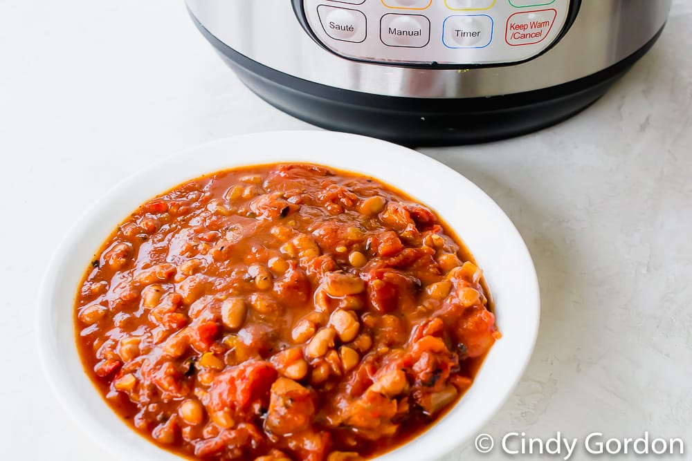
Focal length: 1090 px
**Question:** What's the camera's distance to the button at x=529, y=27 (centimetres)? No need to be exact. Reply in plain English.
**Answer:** Relative to the camera, the button at x=529, y=27 sits at a depth of 57 centimetres.

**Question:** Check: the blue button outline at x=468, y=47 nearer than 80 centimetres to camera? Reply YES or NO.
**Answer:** YES.

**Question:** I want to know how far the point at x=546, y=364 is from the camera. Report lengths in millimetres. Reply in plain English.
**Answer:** Measured from the camera, the point at x=546, y=364 is 543 millimetres away.

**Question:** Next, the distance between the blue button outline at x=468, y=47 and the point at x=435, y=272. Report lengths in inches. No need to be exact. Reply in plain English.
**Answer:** The blue button outline at x=468, y=47 and the point at x=435, y=272 are 5 inches apart.

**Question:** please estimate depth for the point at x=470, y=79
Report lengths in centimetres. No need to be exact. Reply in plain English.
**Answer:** The distance from the camera to the point at x=470, y=79 is 59 centimetres.

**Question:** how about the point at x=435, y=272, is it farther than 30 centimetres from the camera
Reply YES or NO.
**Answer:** YES.

